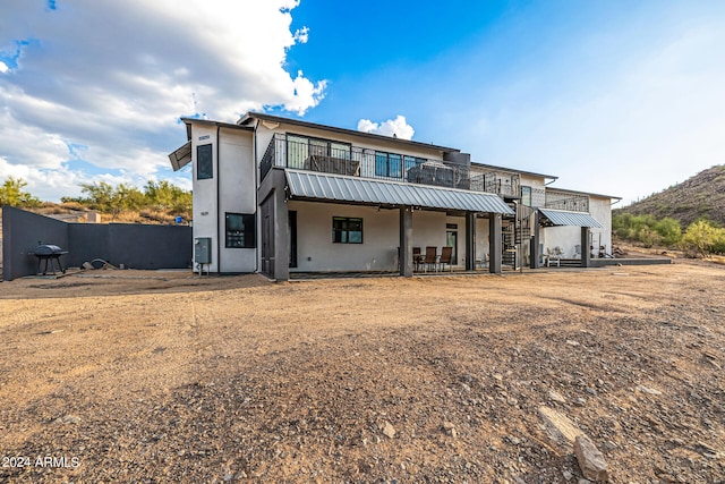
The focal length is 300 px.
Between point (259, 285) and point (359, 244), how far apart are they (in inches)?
239

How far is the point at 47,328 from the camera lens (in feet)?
15.4

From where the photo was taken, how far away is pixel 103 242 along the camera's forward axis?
15.7 metres

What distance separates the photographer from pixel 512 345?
4.02m

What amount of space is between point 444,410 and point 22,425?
3249 mm

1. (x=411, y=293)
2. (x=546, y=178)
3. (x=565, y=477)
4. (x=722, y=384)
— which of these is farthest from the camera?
(x=546, y=178)

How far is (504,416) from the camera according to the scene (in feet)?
8.53

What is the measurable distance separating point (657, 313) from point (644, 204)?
6482cm

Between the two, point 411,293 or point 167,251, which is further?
point 167,251

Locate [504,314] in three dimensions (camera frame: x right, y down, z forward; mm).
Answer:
(2635, 1344, 5602)

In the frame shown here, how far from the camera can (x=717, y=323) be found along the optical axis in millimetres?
5402

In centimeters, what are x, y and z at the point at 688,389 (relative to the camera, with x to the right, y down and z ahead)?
(344, 156, 320)

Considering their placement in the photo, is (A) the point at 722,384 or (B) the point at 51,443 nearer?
(B) the point at 51,443

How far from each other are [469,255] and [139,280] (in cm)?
1401

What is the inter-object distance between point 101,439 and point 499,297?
7.49 meters

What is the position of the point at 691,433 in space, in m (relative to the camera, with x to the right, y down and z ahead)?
(2.74, 1.60, 2.52)

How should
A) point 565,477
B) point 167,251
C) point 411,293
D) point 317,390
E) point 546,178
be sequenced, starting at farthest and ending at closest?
point 546,178, point 167,251, point 411,293, point 317,390, point 565,477

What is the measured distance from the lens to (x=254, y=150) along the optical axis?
42.9 ft

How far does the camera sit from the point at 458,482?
191cm

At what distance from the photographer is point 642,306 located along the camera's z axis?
6.54 meters

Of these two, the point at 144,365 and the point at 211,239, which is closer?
the point at 144,365

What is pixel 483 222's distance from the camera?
18.5 metres

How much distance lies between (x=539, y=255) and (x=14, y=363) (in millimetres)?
22284
